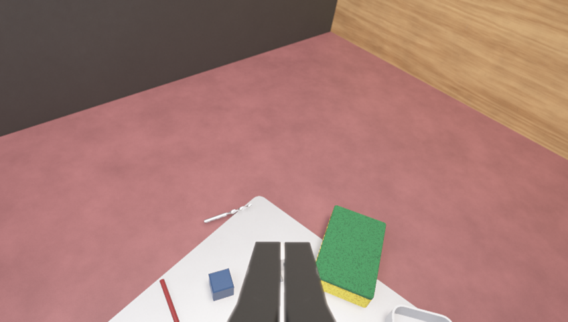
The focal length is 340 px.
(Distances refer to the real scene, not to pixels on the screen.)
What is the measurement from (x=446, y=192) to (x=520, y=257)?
0.135 meters

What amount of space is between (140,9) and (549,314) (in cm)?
74.8

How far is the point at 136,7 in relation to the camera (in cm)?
55.7

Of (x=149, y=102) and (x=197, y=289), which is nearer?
(x=197, y=289)

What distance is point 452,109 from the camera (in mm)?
756

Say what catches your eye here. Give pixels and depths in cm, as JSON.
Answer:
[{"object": "block", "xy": [221, 284], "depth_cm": 38.0}, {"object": "sponge", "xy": [351, 255], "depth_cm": 42.1}]

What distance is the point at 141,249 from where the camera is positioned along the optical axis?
426 millimetres

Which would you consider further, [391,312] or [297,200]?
[297,200]

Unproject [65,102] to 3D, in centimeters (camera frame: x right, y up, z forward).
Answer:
(-36.9, 9.8, 56.8)

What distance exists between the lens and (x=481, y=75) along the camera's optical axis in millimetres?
726

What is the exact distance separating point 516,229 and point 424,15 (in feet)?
1.626

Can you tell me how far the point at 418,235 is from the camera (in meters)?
0.496

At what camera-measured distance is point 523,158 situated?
2.165 feet

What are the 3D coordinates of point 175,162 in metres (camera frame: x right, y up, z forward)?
(-0.172, -0.003, 0.536)

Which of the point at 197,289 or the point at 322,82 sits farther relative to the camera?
the point at 322,82

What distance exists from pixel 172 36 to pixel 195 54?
0.067m

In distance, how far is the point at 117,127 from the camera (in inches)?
22.67

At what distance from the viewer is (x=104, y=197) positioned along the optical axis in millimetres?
473
